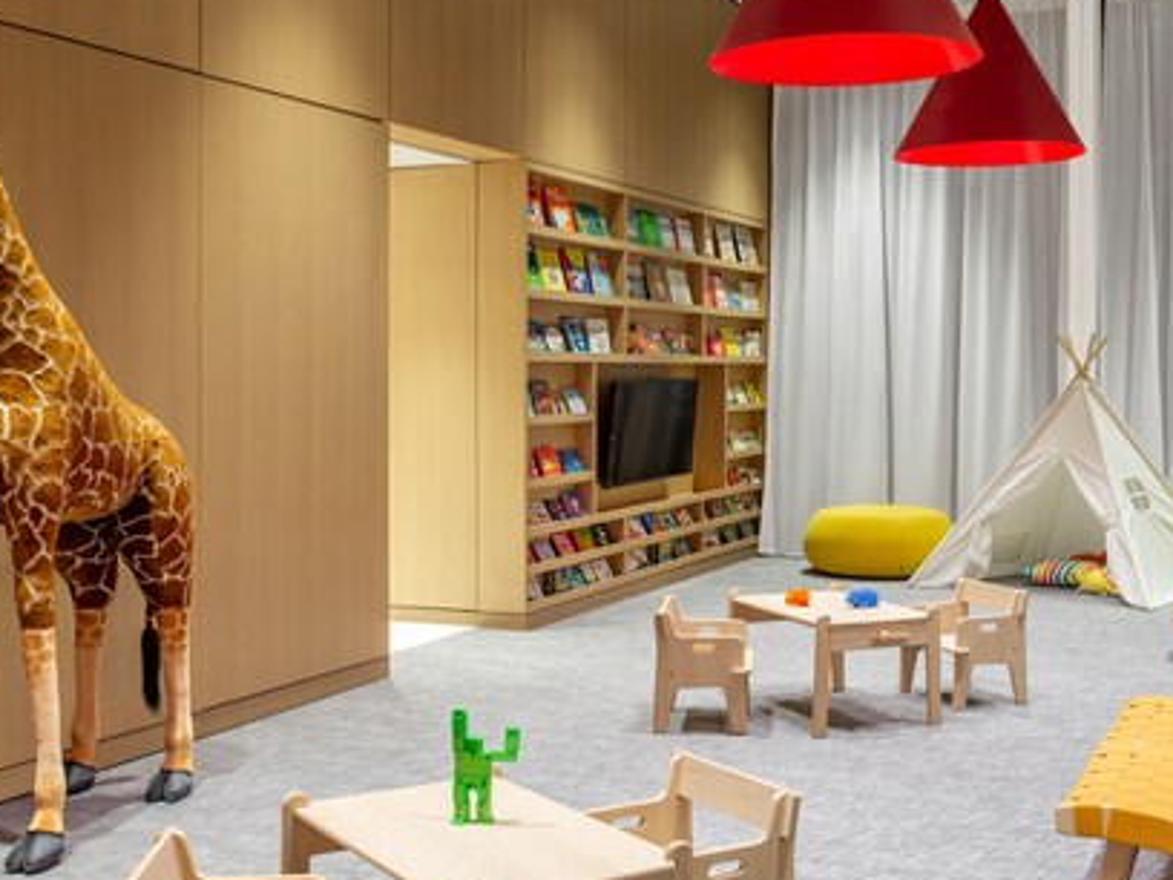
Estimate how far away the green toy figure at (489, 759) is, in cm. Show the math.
Edges: (461, 707), (464, 825)
True size ≈ 22.0 cm
Apparent size = √((464 - 461)² + (825 - 707)²) = 118 px
Focal length ≈ 1600 px
Depth = focal length · true size / apparent size = 1600 · 22.0 / 118 = 298.3 cm
